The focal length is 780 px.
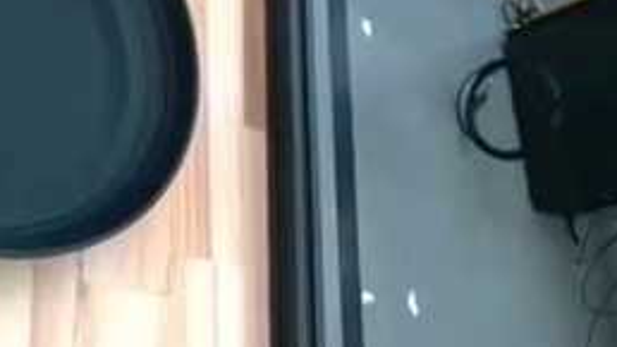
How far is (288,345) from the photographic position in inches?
15.05

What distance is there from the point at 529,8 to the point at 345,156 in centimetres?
129.6

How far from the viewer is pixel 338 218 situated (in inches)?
71.22

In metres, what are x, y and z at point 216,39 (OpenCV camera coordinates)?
(-0.050, -0.070, 0.419)

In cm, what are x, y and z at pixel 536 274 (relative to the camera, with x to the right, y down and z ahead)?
(69.3, 31.3, 242.5)

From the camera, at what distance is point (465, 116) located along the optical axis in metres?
2.32

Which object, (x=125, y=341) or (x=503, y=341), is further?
(x=503, y=341)

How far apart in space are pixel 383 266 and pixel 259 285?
4.952ft

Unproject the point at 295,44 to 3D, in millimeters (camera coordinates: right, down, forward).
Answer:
(-9, -70, 438)

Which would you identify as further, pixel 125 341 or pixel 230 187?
pixel 230 187

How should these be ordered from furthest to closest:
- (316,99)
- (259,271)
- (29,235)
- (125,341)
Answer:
(316,99) > (259,271) > (125,341) > (29,235)

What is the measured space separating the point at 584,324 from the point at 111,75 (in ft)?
8.14

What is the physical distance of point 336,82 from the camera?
6.373 ft

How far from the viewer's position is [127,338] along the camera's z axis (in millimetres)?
325

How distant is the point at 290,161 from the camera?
0.41 meters

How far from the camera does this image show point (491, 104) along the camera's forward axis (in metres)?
2.47

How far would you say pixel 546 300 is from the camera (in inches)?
95.26

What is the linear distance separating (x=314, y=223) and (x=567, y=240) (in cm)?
238.1

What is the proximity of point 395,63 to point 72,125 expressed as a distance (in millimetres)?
1885

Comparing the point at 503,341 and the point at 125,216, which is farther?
the point at 503,341

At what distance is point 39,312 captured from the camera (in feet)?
0.98

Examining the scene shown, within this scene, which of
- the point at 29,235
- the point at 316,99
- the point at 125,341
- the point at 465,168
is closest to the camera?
the point at 29,235

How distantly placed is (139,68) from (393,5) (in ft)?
6.37
